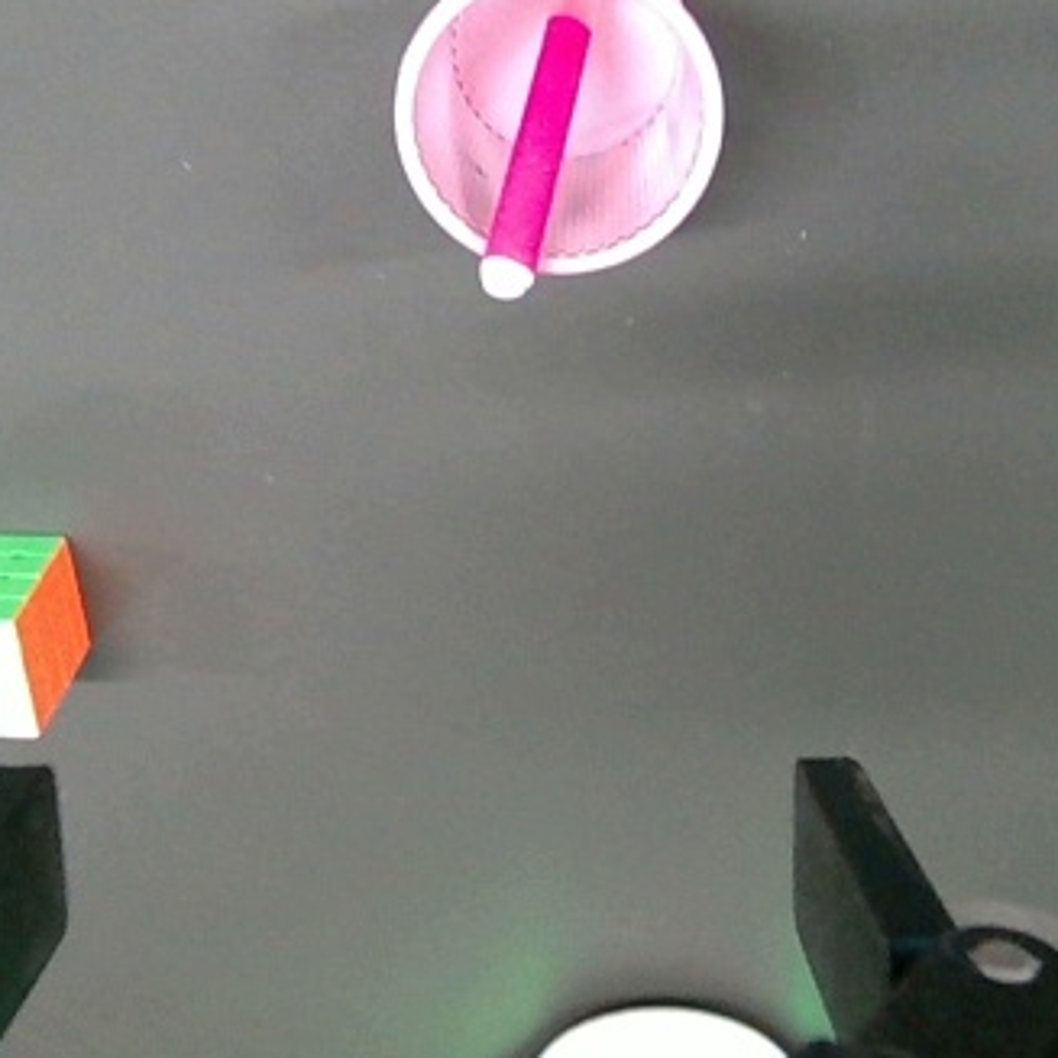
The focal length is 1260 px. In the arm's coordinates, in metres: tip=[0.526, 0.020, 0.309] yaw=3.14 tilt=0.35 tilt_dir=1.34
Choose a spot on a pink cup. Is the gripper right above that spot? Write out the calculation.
Pink cup: at (635, 143)
Where the gripper would land: (539, 251)
Offset right in the image ≈ 0.029 m
Offset up in the image ≈ 0.015 m
Image right, in the arm's axes = (cos(yaw), sin(yaw)) = (cos(3.14), sin(3.14)) = (-1.000, 0.002)
Image up, in the arm's axes = (-sin(yaw), cos(yaw)) = (-0.002, -1.000)
Move = offset right · image right + offset up · image up = 0.029 · (-1.000, 0.002) + 0.015 · (-0.002, -1.000) = (-0.029, -0.015) m
Target = tip + move = (0.526, 0.020) + (-0.029, -0.015) = (0.497, 0.005) m
Distance to move = √((-0.029)² + (-0.015)²) = 0.033 m
Lined up (within 0.02 m)? 0.033 ≥ 0.02, so no
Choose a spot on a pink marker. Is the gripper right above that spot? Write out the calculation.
Pink marker: at (512, 257)
Where the gripper would land: (539, 251)
Offset right in the image ≈ -0.003 m
Offset up in the image ≈ 0.019 m
Image right, in the arm's axes = (cos(yaw), sin(yaw)) = (cos(3.14), sin(3.14)) = (-1.000, 0.002)
Image up, in the arm's axes = (-sin(yaw), cos(yaw)) = (-0.002, -1.000)
Move = offset right · image right + offset up · image up = -0.003 · (-1.000, 0.002) + 0.019 · (-0.002, -1.000) = (0.003, -0.019) m
Target = tip + move = (0.526, 0.020) + (0.003, -0.019) = (0.529, 0.001) m
Distance to move = √(0.003² + (-0.019)²) = 0.019 m
Lined up (within 0.02 m)? 0.019 < 0.02, so yes
